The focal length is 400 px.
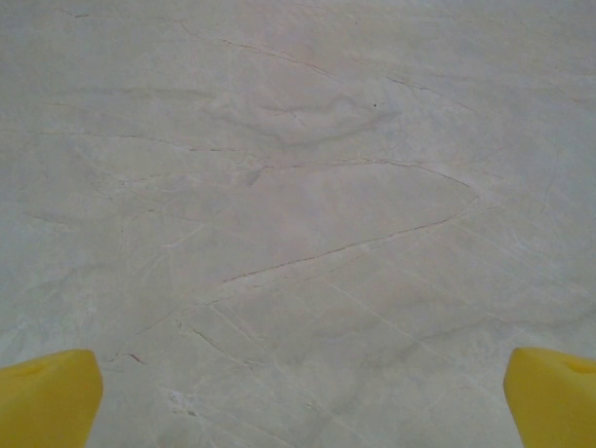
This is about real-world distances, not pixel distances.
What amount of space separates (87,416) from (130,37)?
0.742 feet

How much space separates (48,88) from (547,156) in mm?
261

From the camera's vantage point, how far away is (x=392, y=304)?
152 millimetres

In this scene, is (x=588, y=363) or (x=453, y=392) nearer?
(x=588, y=363)

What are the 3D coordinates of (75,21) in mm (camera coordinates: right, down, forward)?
(-141, -128, 251)

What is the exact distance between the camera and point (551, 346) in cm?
14.4

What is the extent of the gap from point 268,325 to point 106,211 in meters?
0.09

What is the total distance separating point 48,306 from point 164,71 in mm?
141

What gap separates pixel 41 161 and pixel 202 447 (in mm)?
147

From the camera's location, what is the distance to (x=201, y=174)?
0.605 ft

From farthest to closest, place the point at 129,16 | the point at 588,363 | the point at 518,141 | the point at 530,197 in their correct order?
the point at 129,16
the point at 518,141
the point at 530,197
the point at 588,363

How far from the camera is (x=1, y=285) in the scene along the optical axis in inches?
5.98

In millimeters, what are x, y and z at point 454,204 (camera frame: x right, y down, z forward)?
(70, -8, 178)

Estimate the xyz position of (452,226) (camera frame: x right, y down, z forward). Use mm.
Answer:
(66, 1, 171)

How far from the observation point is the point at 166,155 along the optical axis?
0.19 metres

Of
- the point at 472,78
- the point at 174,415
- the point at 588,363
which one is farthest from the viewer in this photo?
the point at 472,78

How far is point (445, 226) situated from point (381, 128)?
6.2 centimetres

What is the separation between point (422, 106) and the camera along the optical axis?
21.4 cm

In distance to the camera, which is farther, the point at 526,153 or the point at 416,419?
the point at 526,153

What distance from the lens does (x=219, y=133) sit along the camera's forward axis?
0.653 ft

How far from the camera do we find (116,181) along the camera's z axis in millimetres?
181

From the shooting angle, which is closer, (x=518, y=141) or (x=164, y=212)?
(x=164, y=212)

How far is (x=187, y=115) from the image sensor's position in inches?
8.10
